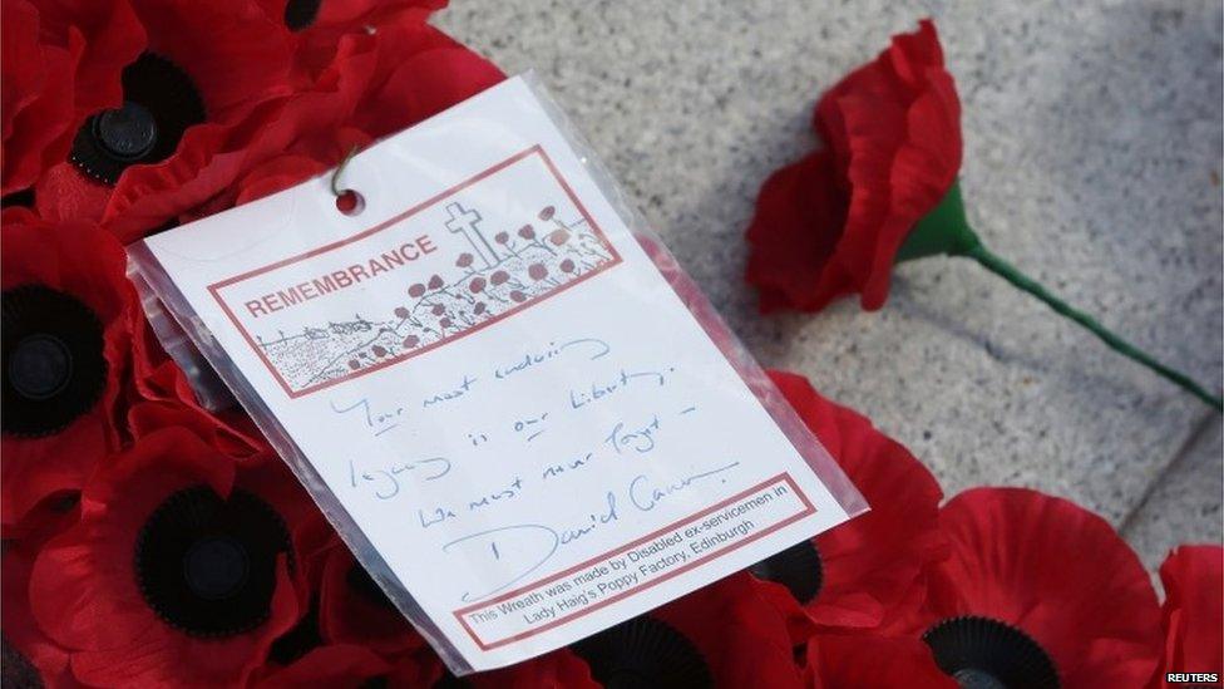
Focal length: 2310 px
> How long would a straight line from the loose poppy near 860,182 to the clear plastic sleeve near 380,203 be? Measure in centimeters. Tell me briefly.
Roughly 13.8 cm in a straight line.
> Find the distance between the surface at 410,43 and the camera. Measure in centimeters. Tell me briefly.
Roughly 51.8 cm.
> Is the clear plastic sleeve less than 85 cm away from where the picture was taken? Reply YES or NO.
YES.
